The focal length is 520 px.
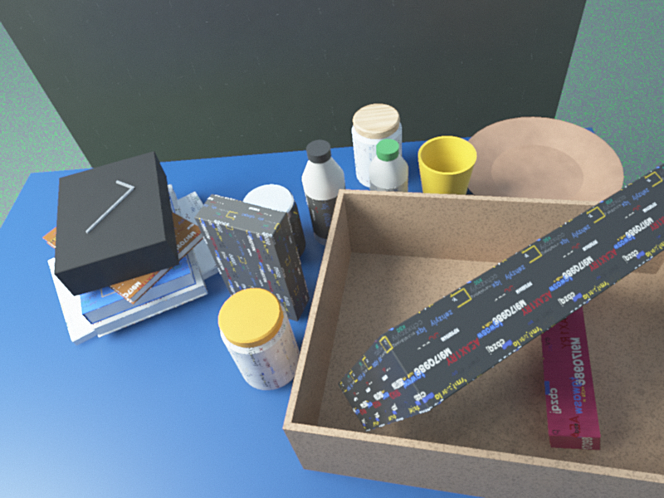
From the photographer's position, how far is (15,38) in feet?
2.995

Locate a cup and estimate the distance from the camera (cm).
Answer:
(446,161), 73.7 cm

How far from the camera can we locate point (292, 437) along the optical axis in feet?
1.553

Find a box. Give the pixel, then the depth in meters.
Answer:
(506, 306), 0.345 meters

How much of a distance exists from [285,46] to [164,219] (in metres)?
0.440

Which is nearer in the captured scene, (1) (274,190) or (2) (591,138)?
(1) (274,190)

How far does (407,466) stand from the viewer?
18.92 inches

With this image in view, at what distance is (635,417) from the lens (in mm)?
543

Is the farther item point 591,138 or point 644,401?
point 591,138

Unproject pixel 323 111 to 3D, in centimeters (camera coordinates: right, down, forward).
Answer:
(-1.7, -27.3, 102.7)

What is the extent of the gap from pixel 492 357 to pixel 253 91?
0.801 meters

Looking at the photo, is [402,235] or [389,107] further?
[389,107]

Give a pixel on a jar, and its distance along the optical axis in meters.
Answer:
[260,338], 0.524 meters

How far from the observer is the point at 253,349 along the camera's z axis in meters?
0.535

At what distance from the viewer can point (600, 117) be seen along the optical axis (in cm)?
199.8

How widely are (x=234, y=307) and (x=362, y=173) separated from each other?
330 mm

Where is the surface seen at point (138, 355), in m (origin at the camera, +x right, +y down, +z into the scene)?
(-0.248, 0.136, 0.662)

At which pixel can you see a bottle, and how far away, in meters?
(321, 187), 0.653 meters

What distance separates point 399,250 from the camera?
2.304 feet

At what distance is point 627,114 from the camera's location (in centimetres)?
199.0

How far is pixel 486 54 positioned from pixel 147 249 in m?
0.683
